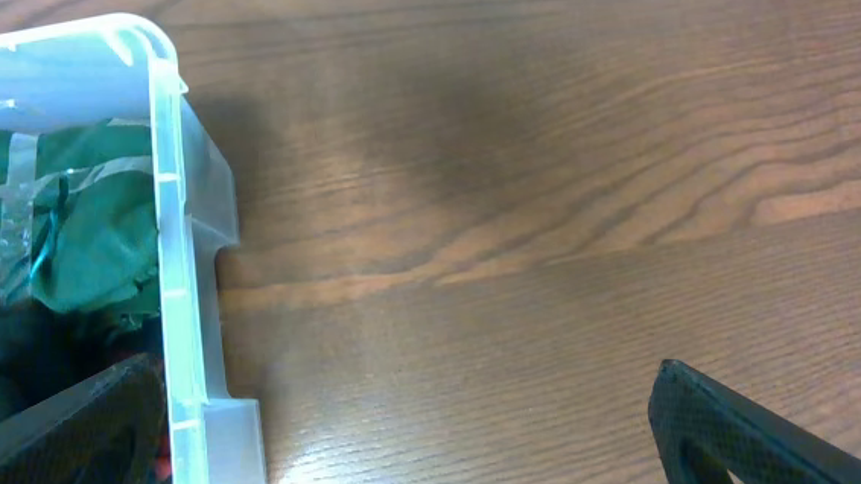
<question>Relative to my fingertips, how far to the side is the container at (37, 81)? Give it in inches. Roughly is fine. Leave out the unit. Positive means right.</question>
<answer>-7</answer>
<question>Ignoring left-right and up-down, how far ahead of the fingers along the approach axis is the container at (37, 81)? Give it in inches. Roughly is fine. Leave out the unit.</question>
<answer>7</answer>
